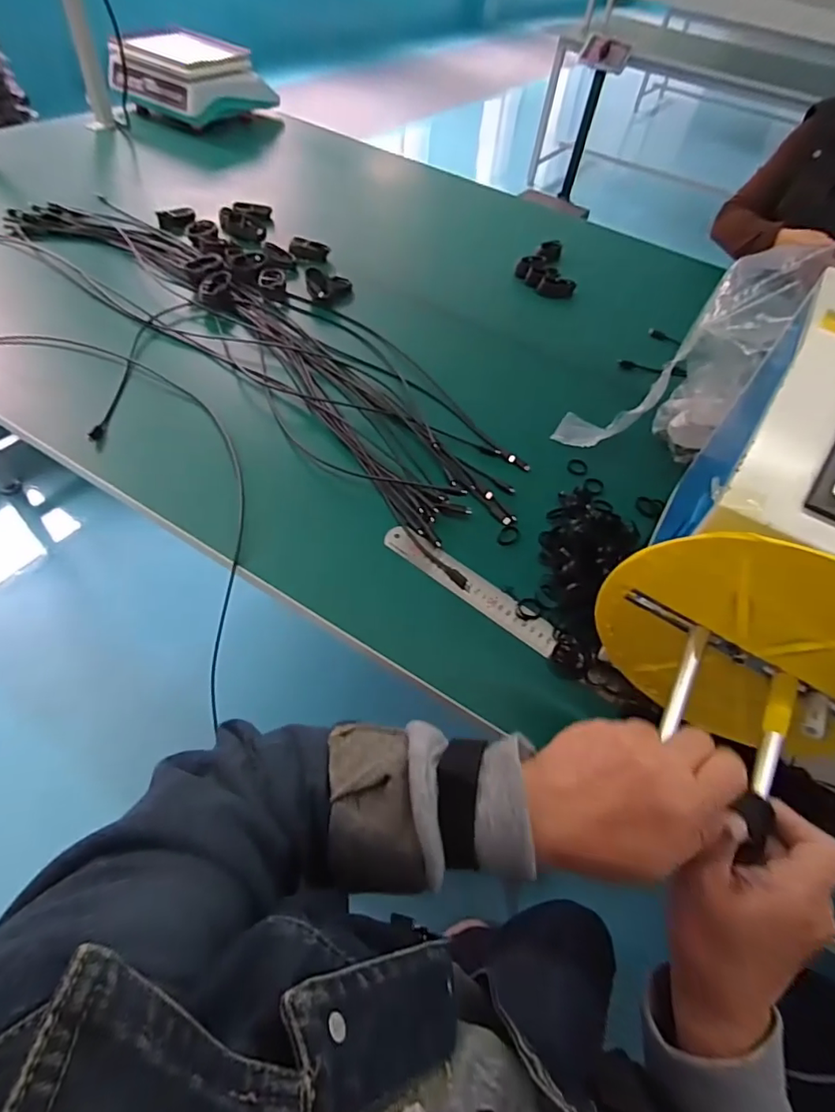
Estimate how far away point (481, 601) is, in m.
0.566
